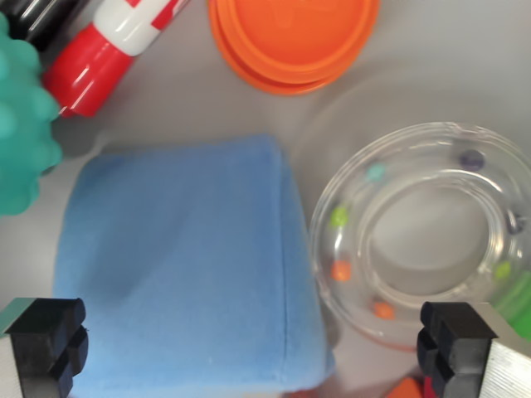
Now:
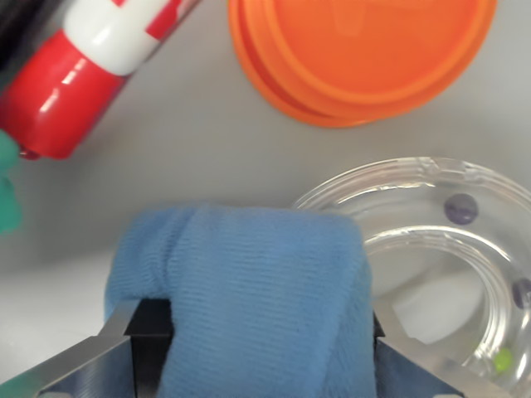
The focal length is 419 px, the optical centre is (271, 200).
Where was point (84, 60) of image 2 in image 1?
[107, 44]
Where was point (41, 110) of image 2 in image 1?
[77, 79]
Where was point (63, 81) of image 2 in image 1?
[93, 59]
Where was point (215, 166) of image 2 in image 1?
[200, 124]
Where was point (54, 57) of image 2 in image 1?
[86, 42]
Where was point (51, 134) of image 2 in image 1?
[83, 97]
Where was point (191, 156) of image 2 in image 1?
[182, 117]
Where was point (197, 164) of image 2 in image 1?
[187, 123]
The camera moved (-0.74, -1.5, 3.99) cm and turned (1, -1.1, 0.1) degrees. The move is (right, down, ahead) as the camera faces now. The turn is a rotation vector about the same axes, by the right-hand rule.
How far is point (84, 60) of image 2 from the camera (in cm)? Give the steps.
Same point in image 1: (107, 44)
Lens distortion: small
Corrected for the turn = (107, 44) rotated by (-1, 1.1, -0.1) degrees = (117, 54)
Disparity in x = 117 - 84 = 33 px
Pixels from centre = 117 - 271 = -154 px
Depth = (focal length * move right - pixels from centre * move ahead) / disparity = (419 * (-0.74) - (-154) * 3.99) / 33 = (-310.06 - (-614.46)) / 33 = 304.4 / 33 = 9.2 cm
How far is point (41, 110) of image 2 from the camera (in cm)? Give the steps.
Same point in image 1: (77, 79)
Lens distortion: small
Corrected for the turn = (77, 79) rotated by (-1, 1.1, -0.1) degrees = (87, 88)
Disparity in x = 87 - 41 = 46 px
Pixels from centre = 87 - 271 = -184 px
Depth = (focal length * move right - pixels from centre * move ahead) / disparity = (419 * (-0.74) - (-184) * 3.99) / 46 = (-310.06 - (-734.16)) / 46 = 424.1 / 46 = 9.2 cm
